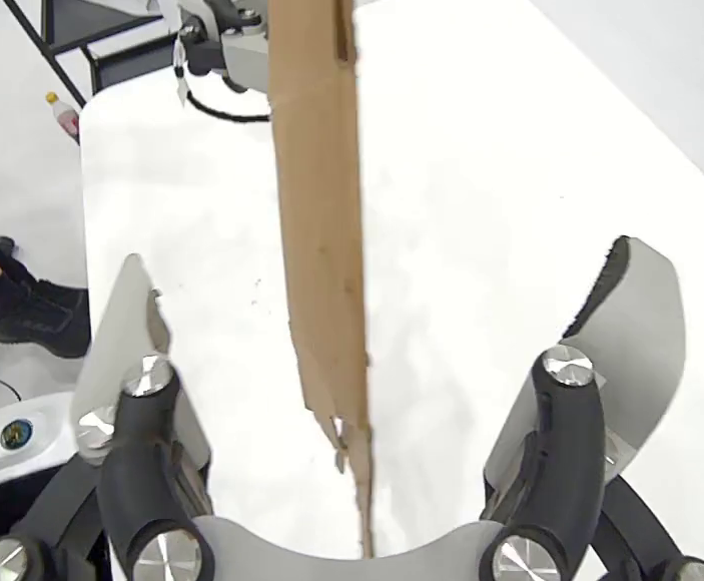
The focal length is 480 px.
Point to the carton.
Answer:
(322, 157)

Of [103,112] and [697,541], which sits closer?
[697,541]

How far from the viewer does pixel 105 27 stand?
112.4 cm

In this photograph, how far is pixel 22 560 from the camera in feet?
0.25

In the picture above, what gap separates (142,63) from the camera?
1265mm

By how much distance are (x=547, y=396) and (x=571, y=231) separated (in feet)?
1.28

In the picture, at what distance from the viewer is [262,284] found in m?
0.45

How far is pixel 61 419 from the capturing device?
0.74m

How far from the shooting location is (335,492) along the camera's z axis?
0.36 meters

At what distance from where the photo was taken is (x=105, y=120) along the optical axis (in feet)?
1.88

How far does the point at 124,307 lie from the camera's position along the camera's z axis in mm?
106

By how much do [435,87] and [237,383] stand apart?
1.247ft

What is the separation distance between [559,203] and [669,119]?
1081 millimetres

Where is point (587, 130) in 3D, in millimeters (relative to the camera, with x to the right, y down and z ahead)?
(239, -164, 480)

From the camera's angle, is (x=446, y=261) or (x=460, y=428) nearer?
(x=460, y=428)

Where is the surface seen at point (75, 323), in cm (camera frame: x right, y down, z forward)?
(-59.8, 7.1, 103.5)

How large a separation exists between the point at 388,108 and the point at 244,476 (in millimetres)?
390

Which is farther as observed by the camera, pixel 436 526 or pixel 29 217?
pixel 29 217
